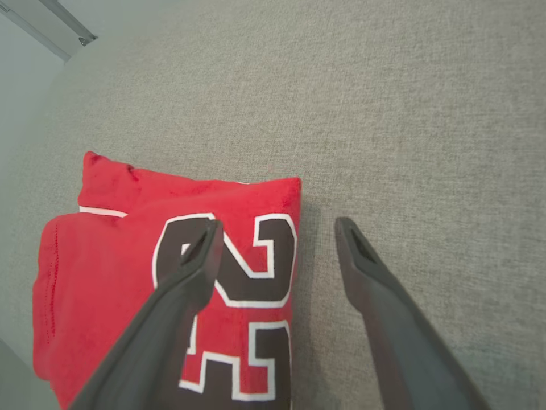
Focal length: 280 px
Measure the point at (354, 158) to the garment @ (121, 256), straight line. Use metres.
0.151 m.
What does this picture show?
A folded red cloth item with black and white lettering or numbering lies on a grey fabric surface, with two dark gripper fingers in front of it.
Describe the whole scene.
A red piece of fabric with bold black markings outlined in white rests on a plain grey textile surface. Two dark gripper fingers reach in from the bottom of the view, one of them overlapping the red fabric. Pale surfaces and a bit of light-coloured framing are visible at the upper left.
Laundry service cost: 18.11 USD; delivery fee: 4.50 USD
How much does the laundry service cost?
The laundry service costs 18.11 USD.
